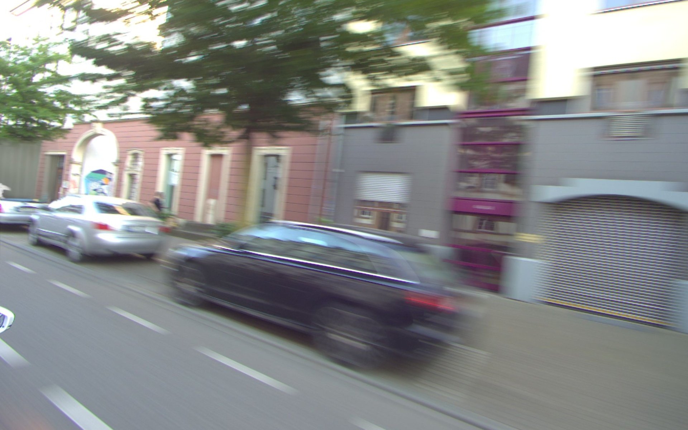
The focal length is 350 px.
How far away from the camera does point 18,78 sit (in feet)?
42.3

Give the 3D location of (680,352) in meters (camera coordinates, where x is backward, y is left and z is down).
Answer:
(-6.03, -5.71, 2.10)

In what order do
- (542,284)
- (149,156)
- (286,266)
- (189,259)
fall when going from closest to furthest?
(286,266)
(189,259)
(542,284)
(149,156)

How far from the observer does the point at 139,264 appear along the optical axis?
821 centimetres

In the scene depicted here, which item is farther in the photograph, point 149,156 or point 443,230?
point 149,156

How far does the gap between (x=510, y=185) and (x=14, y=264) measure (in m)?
13.4

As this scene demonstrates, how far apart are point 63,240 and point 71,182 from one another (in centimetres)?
1893

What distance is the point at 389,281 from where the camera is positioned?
12.5 ft

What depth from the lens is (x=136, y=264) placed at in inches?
317

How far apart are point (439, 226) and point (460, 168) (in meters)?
2.60

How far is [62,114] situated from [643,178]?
20.7 m

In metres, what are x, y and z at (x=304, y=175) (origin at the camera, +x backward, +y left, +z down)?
(-12.86, 1.48, -1.72)

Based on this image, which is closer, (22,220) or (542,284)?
(542,284)

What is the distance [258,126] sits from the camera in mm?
7111

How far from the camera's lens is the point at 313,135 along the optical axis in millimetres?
7438

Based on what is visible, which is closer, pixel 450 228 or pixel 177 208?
pixel 450 228

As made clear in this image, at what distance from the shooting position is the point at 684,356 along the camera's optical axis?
19.0ft

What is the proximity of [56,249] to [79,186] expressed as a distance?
17.4 m

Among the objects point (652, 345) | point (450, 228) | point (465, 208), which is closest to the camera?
point (652, 345)

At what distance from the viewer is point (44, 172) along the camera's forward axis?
25.3 meters

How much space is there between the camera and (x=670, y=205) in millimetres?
7837

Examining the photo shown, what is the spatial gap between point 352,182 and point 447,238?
3.52 m

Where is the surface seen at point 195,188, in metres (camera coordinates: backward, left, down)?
(-16.06, 6.80, -1.59)
